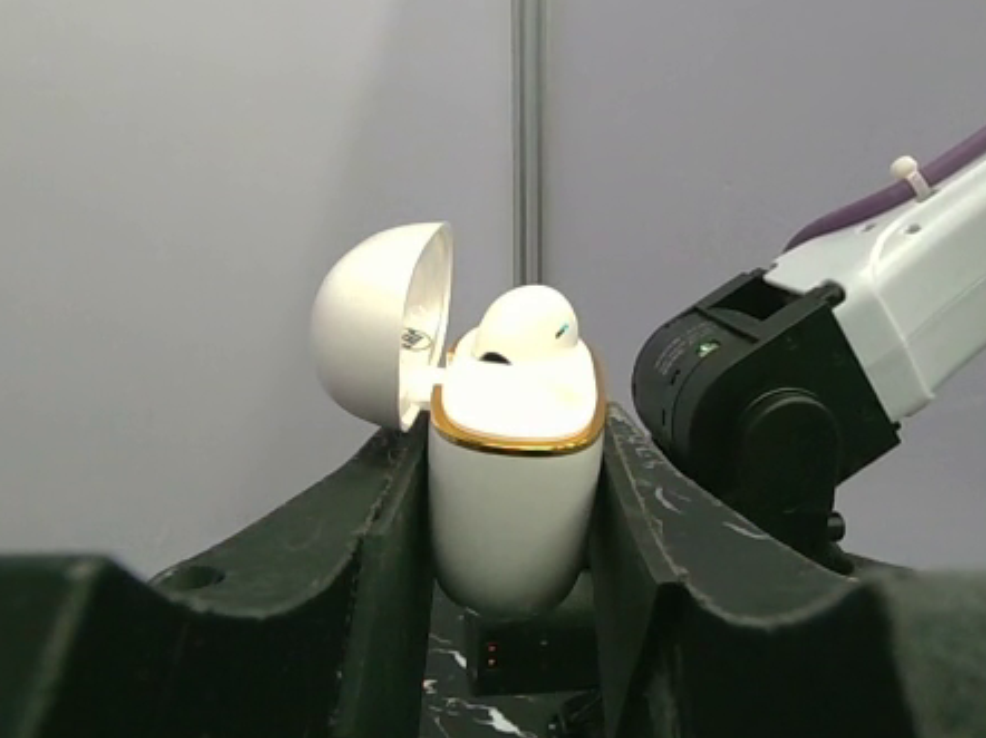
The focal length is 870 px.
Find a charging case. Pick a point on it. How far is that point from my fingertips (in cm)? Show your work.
Where the fingertips would meet: pixel (511, 424), depth: about 14.9 cm
Charging case: pixel (516, 431), depth: about 10.4 cm
Forward = object depth - fingertip depth = 10.4 - 14.9 = -4.5 cm
Right of the fingertips: about 0.1 cm
Down from the fingertips: about -0.5 cm
Distance = sqrt(forward^2 + right^2 + down^2) = sqrt((-4.5)^2 + 0.1^2 + (-0.5)^2) = 4.5 cm
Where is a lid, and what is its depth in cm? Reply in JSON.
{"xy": [382, 302], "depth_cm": 11.3}
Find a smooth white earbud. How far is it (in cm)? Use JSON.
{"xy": [532, 324], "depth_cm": 12.4}
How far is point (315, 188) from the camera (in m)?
0.83
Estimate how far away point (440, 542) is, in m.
0.11
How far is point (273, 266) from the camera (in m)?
0.80
